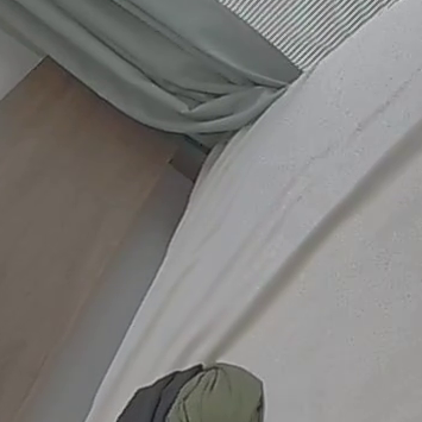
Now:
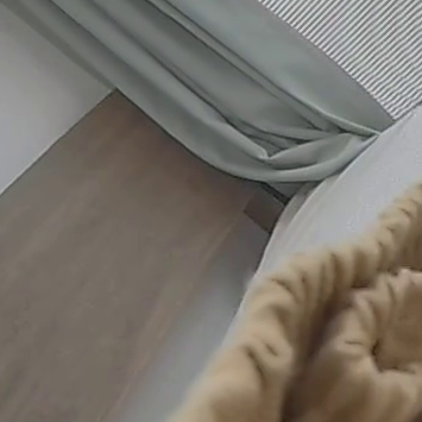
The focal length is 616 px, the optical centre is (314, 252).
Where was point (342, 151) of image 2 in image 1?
[255, 103]
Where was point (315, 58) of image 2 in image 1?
[227, 19]
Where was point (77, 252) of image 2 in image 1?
[20, 203]
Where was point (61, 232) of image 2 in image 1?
[4, 185]
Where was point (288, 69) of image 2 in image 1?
[203, 30]
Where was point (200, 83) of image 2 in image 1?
[124, 46]
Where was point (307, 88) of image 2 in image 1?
[222, 47]
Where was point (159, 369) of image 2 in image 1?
[99, 302]
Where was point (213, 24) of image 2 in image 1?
out of view
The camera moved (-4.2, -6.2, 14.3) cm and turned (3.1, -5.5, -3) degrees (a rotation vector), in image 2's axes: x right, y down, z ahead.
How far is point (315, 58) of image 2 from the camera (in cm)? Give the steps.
In image 1: (227, 19)
Lens distortion: too large to triangulate
Estimated depth ≈ 121.7 cm
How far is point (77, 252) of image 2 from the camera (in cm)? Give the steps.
In image 1: (20, 203)
Lens distortion: too large to triangulate
Estimated depth ≈ 107.4 cm
